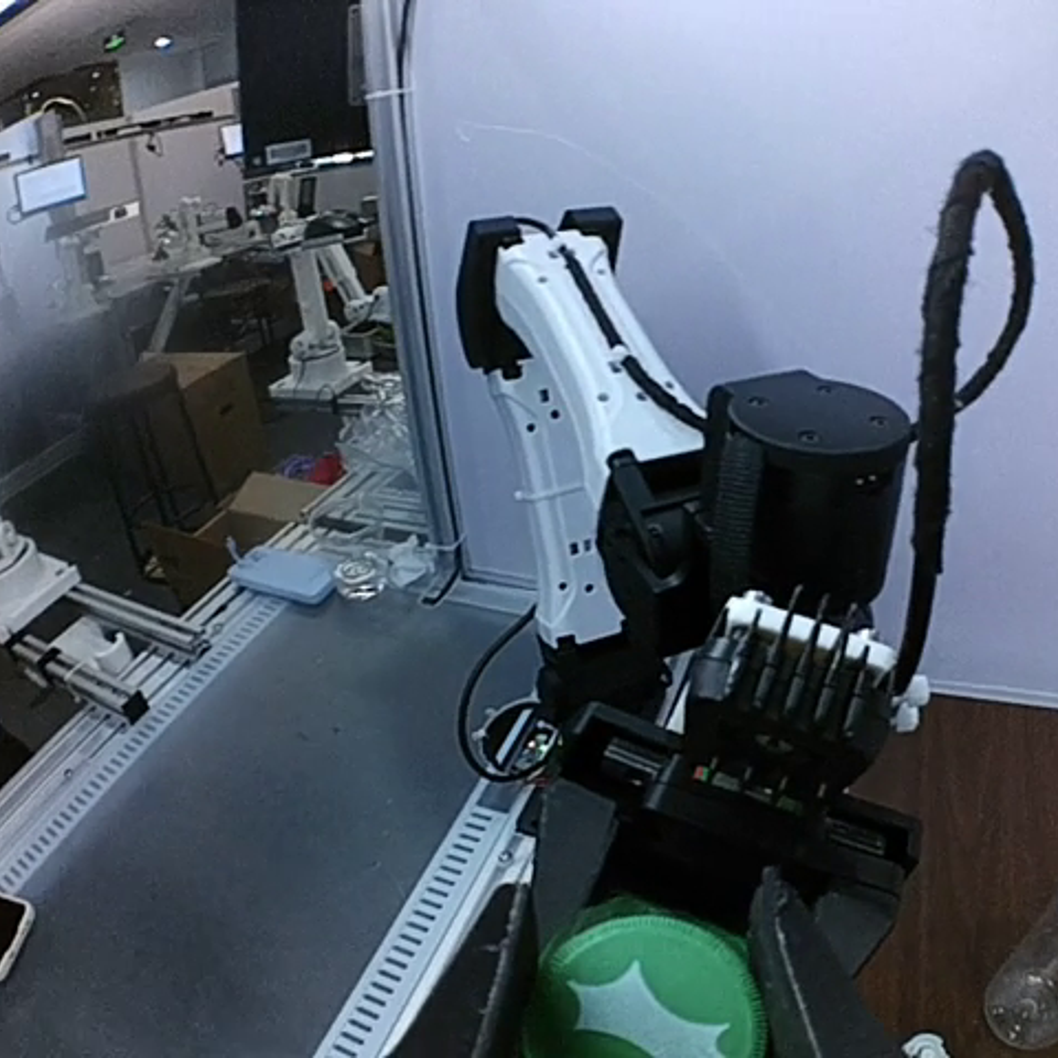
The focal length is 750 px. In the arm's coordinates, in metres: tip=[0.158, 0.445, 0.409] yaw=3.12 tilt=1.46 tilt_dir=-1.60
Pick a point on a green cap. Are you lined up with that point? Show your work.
Green cap: pixel (642, 986)
Spot straight below the gripper: below the picture
Gap right in the picture ≈ -0.001 m
Gap up in the picture ≈ -0.012 m (measured in the arm's xy plane; from this camera angle, the point appears above the landing spot)
Picture right, in the arm's axes = (cos(yaw), sin(yaw)) = (cos(3.12), sin(3.12)) = (-1.000, 0.022)
Picture up, in the arm's axes = (-sin(yaw), cos(yaw)) = (-0.022, -1.000)
Move = gap right × picture right + gap up × picture up = -0.001 × (-1.000, 0.022) + (-0.012) × (-0.022, -1.000) = (0.001, 0.012) m
Target = tip + move = (0.158, 0.445) + (0.001, 0.012) = (0.159, 0.457) m
Distance to move = √(0.001² + 0.012²) = 0.012 m
Lined up (within 0.02 m)? 0.012 < 0.02, so yes
